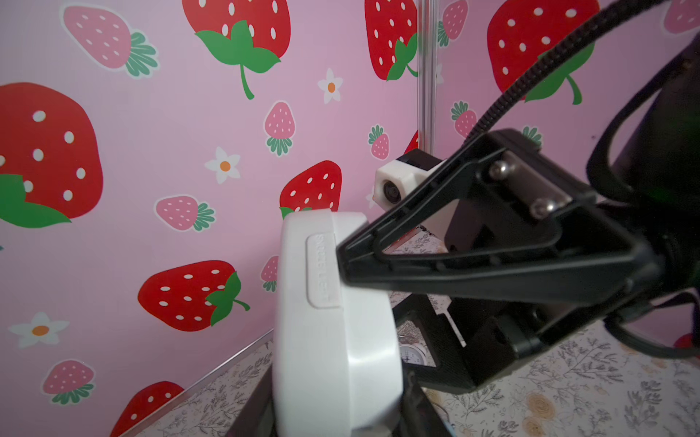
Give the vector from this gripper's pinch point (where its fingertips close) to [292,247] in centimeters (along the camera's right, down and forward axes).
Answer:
(-2.0, -4.3, 0.4)

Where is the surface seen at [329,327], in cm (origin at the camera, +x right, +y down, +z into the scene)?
(-0.4, 3.0, 7.9)

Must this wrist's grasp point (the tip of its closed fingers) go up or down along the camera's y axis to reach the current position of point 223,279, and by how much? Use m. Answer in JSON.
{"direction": "down", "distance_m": 0.056}

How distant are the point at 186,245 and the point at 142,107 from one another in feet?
0.73

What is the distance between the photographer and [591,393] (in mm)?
420

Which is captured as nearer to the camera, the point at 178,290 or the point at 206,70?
the point at 206,70

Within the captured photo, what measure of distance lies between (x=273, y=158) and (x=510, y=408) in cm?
61.7

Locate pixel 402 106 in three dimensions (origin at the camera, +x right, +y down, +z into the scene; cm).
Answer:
(16.3, -30.3, 65.4)

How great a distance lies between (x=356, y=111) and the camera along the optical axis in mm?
580

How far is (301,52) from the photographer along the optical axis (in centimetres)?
46.7

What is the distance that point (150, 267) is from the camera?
0.43 metres

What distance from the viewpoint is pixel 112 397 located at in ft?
1.51

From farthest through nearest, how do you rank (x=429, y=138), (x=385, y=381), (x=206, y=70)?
(x=429, y=138)
(x=206, y=70)
(x=385, y=381)

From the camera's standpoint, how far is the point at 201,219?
0.46 metres

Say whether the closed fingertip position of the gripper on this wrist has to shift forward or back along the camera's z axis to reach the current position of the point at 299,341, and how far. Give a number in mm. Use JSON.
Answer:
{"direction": "back", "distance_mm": 19}

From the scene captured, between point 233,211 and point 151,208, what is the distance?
0.13 meters

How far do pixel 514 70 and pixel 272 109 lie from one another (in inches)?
19.57

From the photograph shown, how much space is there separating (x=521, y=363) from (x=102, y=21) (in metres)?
0.53

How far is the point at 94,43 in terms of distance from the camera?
0.31 meters

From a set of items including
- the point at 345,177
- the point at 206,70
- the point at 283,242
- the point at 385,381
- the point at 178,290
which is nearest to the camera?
the point at 385,381

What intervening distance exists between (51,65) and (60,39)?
0.03 metres

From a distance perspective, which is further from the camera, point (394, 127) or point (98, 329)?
point (394, 127)

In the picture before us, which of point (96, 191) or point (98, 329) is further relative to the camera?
point (98, 329)

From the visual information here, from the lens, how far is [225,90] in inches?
16.45

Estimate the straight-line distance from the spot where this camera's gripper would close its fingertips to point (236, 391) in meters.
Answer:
0.58

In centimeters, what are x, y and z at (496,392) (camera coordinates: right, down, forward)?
(28.1, 28.2, 44.4)

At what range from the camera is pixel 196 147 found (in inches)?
16.39
